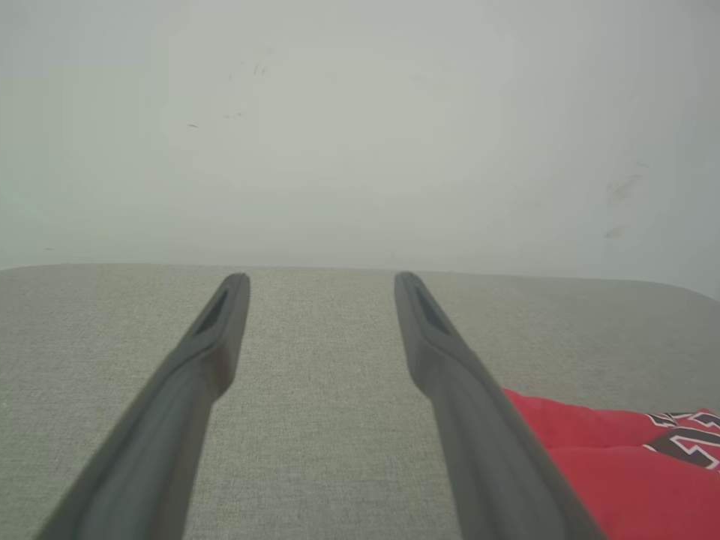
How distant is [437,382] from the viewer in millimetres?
79

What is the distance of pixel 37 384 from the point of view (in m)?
0.26

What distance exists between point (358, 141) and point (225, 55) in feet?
0.80

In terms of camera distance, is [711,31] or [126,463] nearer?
[126,463]

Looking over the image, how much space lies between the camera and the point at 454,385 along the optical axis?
7.3 cm

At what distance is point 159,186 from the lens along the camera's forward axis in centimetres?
60.2

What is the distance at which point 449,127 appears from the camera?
2.110 ft

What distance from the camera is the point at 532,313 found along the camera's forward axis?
0.45 metres

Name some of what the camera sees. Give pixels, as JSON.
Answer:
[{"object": "garment", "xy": [622, 481]}]

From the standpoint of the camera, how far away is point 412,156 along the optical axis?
655 millimetres

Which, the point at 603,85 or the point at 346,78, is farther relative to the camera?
the point at 603,85

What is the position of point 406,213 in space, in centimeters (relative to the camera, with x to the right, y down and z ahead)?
(8.7, -10.8, 70.4)

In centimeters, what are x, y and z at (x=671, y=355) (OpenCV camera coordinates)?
(33.2, 9.1, 40.4)

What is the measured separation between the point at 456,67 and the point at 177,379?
0.66 metres

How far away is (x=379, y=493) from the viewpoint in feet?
0.77

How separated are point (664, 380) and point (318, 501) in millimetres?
346

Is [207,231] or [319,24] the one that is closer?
[319,24]

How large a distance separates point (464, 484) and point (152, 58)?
659 mm
